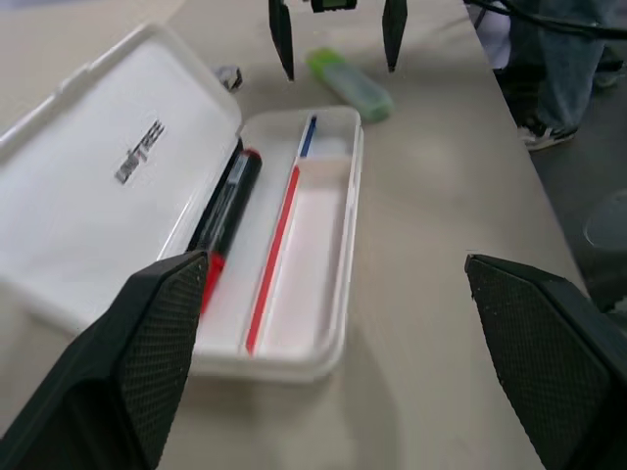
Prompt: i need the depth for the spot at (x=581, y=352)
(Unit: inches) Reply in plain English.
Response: Looking through the camera, the spot at (x=581, y=352) is about 2.4 inches away.

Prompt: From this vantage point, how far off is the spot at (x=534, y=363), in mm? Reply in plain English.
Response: The estimated depth of the spot at (x=534, y=363) from the camera is 71 millimetres.

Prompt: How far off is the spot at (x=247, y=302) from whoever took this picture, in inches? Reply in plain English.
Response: The spot at (x=247, y=302) is at a depth of 7.7 inches.

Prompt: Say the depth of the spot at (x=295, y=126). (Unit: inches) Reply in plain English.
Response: Measured from the camera, the spot at (x=295, y=126) is 11.2 inches away.

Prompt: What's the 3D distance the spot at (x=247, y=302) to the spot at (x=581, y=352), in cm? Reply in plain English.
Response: The 3D distance between the spot at (x=247, y=302) and the spot at (x=581, y=352) comes to 15.7 centimetres.

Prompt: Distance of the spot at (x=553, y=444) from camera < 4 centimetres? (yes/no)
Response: no

